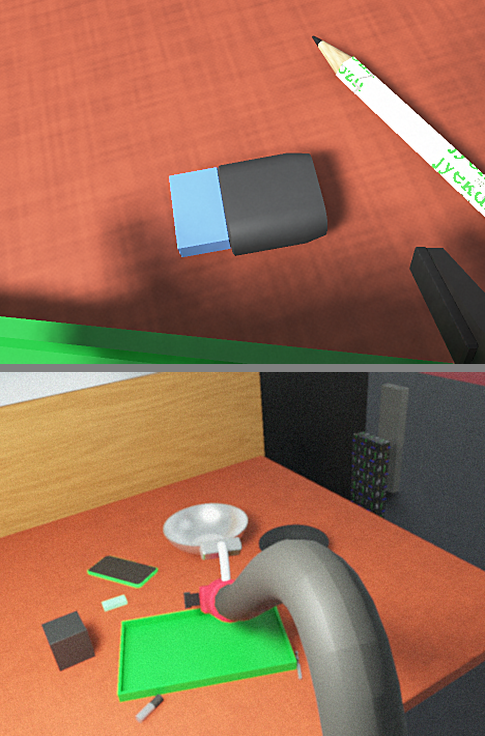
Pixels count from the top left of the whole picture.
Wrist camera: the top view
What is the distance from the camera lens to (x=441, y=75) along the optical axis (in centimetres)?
18.5

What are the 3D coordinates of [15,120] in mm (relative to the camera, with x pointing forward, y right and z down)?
(189, -79, -21)

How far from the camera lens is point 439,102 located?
0.590ft

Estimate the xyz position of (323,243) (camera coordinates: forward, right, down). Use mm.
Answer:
(160, 23, 18)

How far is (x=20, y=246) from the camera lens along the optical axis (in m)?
0.166

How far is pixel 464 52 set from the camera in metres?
0.188

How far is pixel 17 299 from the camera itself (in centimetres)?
15.8

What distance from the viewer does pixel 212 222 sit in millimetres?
151

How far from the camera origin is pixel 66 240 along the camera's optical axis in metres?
0.166

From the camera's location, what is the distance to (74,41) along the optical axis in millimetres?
204

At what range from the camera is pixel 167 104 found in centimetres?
18.7
